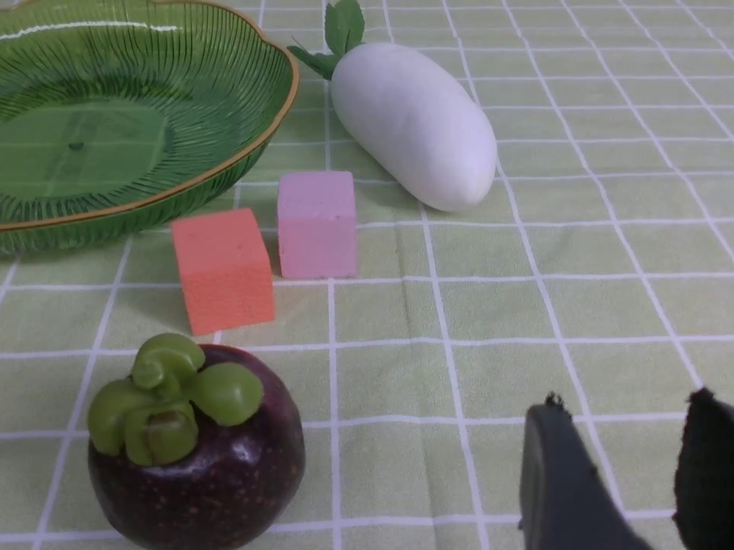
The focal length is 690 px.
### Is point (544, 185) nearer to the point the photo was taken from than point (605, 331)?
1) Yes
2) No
2)

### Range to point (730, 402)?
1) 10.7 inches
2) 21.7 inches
1)

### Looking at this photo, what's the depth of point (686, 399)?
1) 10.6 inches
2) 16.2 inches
1)

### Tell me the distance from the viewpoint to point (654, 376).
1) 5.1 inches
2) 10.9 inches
2)

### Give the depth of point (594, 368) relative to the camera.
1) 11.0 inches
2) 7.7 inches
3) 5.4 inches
1)

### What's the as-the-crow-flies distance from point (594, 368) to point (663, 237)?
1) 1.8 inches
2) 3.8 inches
2)

